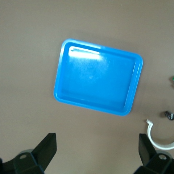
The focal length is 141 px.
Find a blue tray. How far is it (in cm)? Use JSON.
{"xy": [98, 78], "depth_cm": 60.2}
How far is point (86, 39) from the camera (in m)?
0.579
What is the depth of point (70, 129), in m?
0.642
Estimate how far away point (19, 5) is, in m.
0.563
